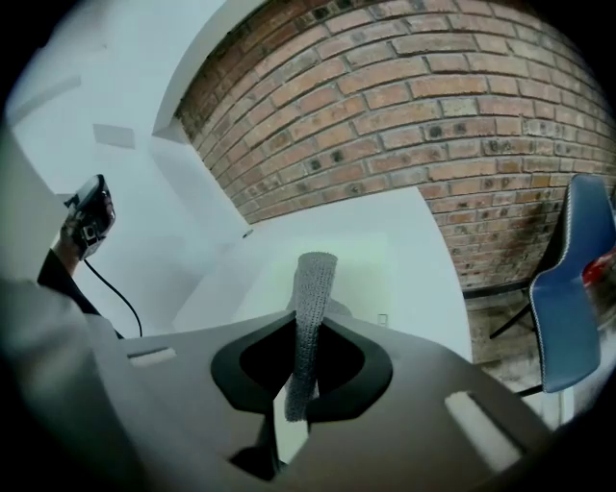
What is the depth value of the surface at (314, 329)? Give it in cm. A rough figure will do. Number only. 8
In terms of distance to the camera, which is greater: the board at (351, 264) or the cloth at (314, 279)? board
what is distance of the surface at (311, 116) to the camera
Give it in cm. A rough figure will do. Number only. 35
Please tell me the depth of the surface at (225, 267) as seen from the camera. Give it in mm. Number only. 539
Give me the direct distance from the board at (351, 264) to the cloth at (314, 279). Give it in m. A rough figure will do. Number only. 0.21
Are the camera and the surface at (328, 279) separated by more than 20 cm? no
